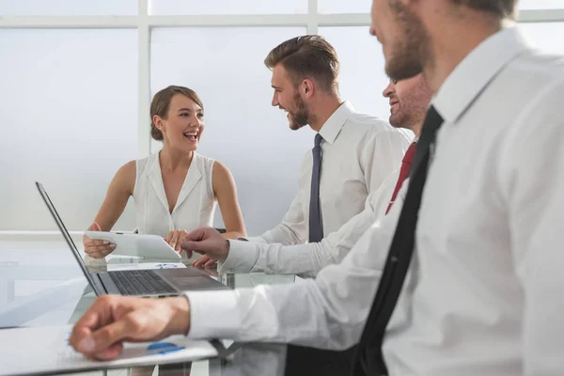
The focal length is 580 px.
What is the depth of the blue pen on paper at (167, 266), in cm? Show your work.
Edges: (157, 266), (178, 265)
True size ≈ 7.5 cm
Size in pixels = √((178 − 157)² + (266 − 265)²) = 21 px
Depth = focal length × true size / size in pixels = 580 × 7.5 / 21 = 207.1 cm
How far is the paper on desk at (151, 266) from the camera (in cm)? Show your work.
Edges: (107, 267), (184, 264)
True size ≈ 28.5 cm
Size in pixels = √((184 − 107)² + (267 − 264)²) = 77 px
Depth = focal length × true size / size in pixels = 580 × 28.5 / 77 = 214.7 cm
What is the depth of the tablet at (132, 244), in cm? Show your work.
Edges: (84, 233), (180, 259)
True size ≈ 39.1 cm
Size in pixels = √((180 − 84)² + (259 − 233)²) = 99 px
Depth = focal length × true size / size in pixels = 580 × 39.1 / 99 = 229.1 cm
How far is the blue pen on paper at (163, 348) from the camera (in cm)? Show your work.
Edges: (146, 348), (185, 347)
True size ≈ 6.4 cm
Size in pixels = √((185 − 146)² + (348 − 347)²) = 39 px
Depth = focal length × true size / size in pixels = 580 × 6.4 / 39 = 95.2 cm
